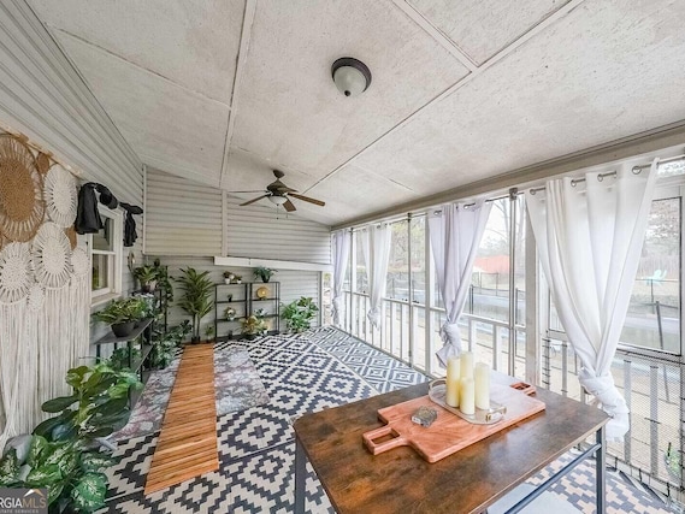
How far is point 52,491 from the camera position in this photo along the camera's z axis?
125 centimetres

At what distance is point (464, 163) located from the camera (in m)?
2.39

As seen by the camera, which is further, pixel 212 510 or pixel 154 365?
pixel 154 365

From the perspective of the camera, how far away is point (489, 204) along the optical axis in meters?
2.70

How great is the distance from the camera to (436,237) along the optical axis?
126 inches

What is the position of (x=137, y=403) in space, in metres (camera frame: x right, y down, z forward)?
(-2.22, 1.60, 3.07)

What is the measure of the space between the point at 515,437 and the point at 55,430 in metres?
2.24

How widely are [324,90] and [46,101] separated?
5.94ft

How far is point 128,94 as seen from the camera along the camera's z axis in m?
2.52

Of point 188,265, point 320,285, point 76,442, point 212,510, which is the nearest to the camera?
point 76,442

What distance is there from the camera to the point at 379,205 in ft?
13.5

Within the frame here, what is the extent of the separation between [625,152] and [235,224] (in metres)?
5.56

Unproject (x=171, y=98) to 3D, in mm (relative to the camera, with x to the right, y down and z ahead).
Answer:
(-1480, -1388, 2439)

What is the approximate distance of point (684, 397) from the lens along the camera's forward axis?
1535mm

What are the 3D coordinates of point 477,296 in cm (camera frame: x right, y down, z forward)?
(157, 46, 303)

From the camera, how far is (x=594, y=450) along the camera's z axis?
1.24 meters

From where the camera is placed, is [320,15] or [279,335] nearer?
[320,15]

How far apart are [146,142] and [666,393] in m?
5.63

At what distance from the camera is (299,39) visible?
1.48 metres

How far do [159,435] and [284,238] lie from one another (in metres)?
4.04

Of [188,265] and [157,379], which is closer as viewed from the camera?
[157,379]

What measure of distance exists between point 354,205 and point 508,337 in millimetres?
2816

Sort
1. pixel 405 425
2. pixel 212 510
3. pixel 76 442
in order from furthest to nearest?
pixel 212 510 → pixel 76 442 → pixel 405 425
